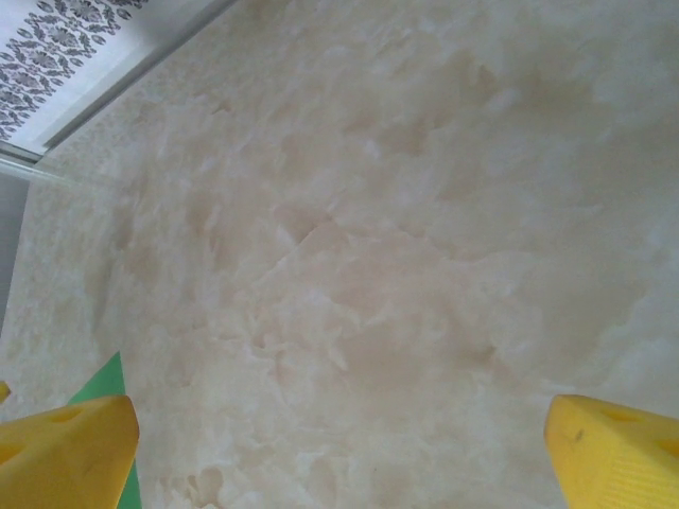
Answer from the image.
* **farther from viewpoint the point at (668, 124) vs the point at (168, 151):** The point at (168, 151)
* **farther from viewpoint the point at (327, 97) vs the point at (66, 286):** The point at (66, 286)
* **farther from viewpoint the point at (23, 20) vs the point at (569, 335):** The point at (23, 20)
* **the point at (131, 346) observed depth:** 391 mm
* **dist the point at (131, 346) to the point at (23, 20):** 395 mm
